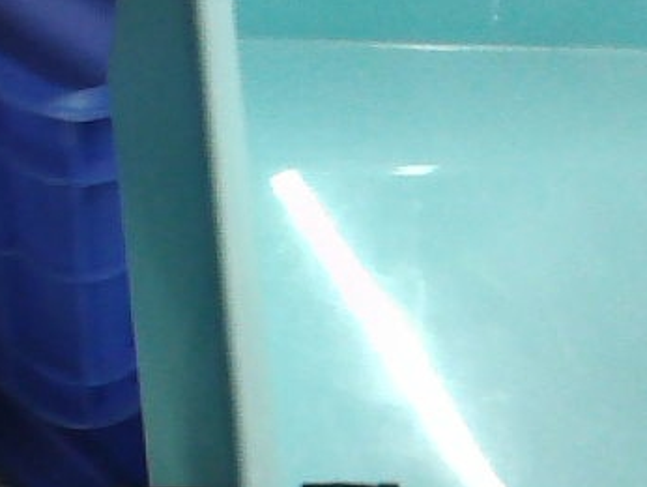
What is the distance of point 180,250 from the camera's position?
0.405 ft

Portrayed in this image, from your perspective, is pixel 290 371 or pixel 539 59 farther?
pixel 539 59

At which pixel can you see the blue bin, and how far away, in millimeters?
(558, 248), 235 millimeters

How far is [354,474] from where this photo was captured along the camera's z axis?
19.0 centimetres

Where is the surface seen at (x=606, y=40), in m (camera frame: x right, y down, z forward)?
(0.076, -0.055, 0.262)

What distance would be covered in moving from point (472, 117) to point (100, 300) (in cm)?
18.4

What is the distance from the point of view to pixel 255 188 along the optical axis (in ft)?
0.713

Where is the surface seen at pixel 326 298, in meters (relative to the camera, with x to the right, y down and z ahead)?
(0.001, 0.012, 0.209)

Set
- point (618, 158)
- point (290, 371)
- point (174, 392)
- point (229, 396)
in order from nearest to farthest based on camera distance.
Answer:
point (229, 396)
point (174, 392)
point (290, 371)
point (618, 158)

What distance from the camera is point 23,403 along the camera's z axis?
40.7 cm

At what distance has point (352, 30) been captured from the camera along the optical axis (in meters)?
0.235

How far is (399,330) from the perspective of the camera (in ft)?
0.694

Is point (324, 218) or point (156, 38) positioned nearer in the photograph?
point (156, 38)

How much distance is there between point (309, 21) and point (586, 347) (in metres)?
0.103

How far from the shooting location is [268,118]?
0.736ft

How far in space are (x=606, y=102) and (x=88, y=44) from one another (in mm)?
454

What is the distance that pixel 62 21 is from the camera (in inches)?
25.36

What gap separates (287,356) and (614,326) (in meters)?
0.085
